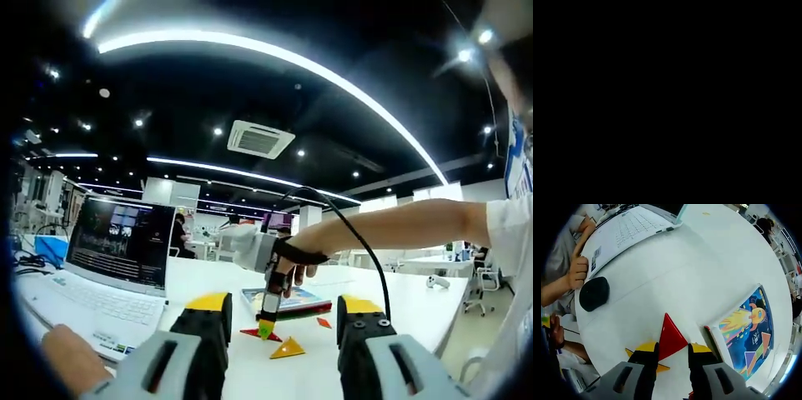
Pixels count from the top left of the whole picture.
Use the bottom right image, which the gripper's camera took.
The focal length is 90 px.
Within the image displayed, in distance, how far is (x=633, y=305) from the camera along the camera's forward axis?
0.419 ft

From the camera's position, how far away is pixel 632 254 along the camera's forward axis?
142mm

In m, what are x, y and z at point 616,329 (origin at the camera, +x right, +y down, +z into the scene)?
(-0.099, 0.047, 0.122)

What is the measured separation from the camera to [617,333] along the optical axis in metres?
0.12

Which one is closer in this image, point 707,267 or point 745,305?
point 745,305

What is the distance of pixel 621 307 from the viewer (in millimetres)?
127

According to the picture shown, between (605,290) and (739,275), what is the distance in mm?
264

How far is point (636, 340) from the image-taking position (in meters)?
0.12

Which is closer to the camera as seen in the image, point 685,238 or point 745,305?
point 745,305

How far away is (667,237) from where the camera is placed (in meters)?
0.15

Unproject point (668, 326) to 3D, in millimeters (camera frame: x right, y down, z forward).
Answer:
(-6, 34, 122)

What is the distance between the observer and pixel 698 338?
0.395ft

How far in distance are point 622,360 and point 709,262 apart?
24.7cm

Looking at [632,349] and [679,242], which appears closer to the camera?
[632,349]

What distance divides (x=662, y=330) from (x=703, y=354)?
0.07 m

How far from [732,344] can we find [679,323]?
92mm

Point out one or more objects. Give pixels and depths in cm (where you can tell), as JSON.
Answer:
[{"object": "laptop", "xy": [630, 226]}, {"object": "red triangle", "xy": [670, 336], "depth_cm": 11.9}, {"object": "pattern sheet", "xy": [747, 328]}]

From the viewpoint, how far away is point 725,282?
0.13m
